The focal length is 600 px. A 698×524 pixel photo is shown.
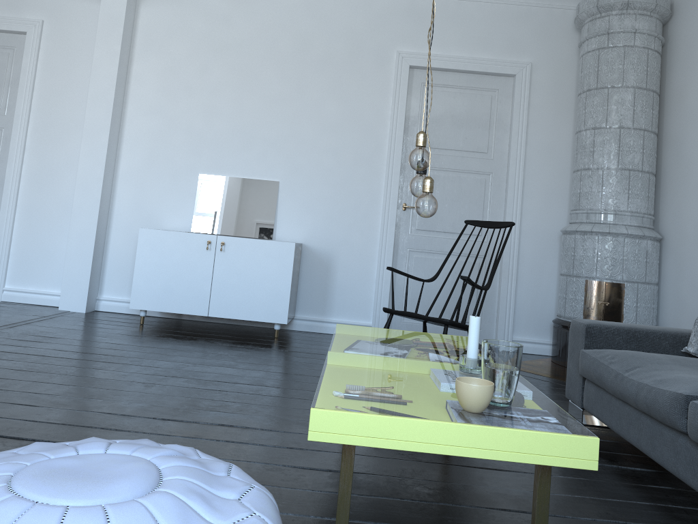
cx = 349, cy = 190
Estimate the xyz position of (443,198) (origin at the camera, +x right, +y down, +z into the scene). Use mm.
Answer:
(815, 73, 5182)

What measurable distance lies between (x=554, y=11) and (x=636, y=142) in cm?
148

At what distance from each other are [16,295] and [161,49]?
8.02 feet

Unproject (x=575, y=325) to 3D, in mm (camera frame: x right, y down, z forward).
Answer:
(1146, 680, 3034)

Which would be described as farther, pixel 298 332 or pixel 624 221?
pixel 298 332

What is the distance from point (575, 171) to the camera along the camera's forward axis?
15.7 feet

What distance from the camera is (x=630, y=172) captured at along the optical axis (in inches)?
176

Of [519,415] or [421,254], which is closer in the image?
[421,254]

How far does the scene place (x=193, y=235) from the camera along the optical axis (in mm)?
4575

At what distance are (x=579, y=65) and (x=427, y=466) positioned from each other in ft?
13.4

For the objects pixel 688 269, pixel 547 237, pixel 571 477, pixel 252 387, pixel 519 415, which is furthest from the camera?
pixel 519 415

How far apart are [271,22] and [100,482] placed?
4.86 metres

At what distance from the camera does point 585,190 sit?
462 cm

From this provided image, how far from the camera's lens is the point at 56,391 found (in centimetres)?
261

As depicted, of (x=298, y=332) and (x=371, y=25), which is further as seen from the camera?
(x=371, y=25)

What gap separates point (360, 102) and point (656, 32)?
2.38 meters

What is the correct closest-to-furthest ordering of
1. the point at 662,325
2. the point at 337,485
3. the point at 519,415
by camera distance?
the point at 337,485
the point at 662,325
the point at 519,415

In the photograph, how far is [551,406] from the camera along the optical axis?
8191 mm

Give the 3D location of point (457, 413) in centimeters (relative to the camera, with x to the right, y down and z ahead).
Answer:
(144, 296, 797)

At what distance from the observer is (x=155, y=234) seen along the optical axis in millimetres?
4583

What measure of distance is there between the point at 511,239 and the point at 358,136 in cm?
156

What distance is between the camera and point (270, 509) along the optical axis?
0.91 meters

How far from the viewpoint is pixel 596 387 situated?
2.73 metres
